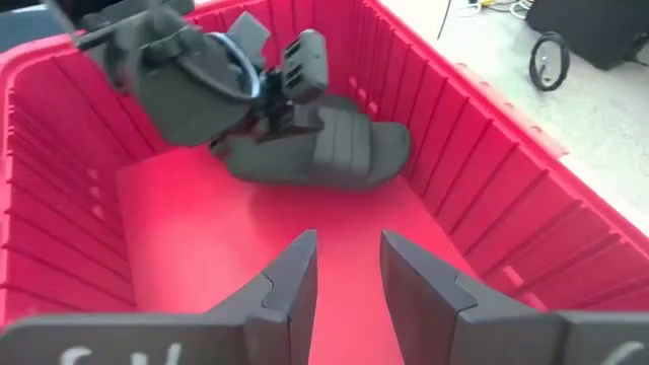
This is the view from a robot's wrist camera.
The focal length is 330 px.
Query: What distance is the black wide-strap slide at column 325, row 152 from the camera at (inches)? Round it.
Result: ~15 inches
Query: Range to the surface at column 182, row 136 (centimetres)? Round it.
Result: ~21 centimetres
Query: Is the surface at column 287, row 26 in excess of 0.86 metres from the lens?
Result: No
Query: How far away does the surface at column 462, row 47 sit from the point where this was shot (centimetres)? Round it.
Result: ~192 centimetres
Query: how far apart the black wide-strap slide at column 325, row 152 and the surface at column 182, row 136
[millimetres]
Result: ~194 millimetres
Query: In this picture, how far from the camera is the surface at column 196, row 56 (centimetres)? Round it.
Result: ~20 centimetres
